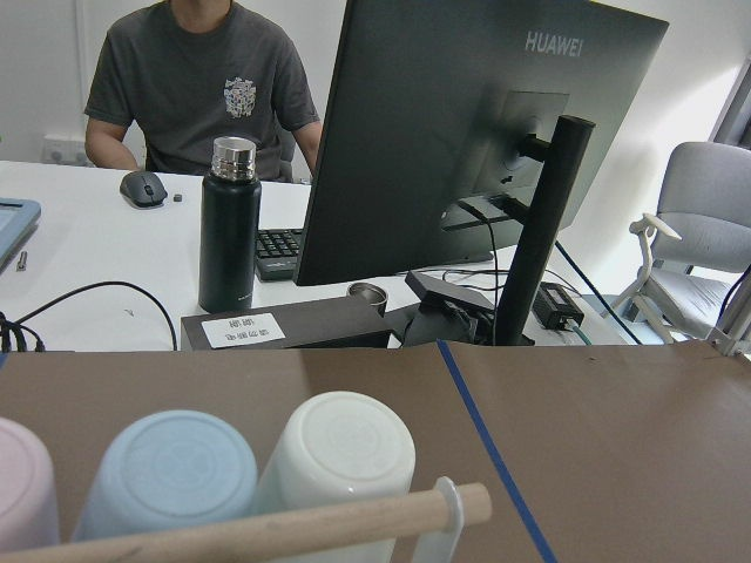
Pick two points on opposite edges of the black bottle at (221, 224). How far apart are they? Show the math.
Actual size ≈ 6.5 cm
Endpoints: (201, 223), (256, 227)
Apparent size = √((256 - 201)² + (227 - 223)²) = 55 px
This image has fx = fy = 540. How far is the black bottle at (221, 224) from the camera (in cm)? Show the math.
Distance from the camera = focal length · actual size / apparent size = 540 · 6.5 / 55 = 63.8 cm
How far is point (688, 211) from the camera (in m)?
1.90
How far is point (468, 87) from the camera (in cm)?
53.5
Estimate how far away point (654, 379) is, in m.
0.59
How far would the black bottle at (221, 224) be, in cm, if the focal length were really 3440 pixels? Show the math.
Distance from the camera = focal length · actual size / apparent size = 3440 · 6.5 / 55 = 406.5 cm
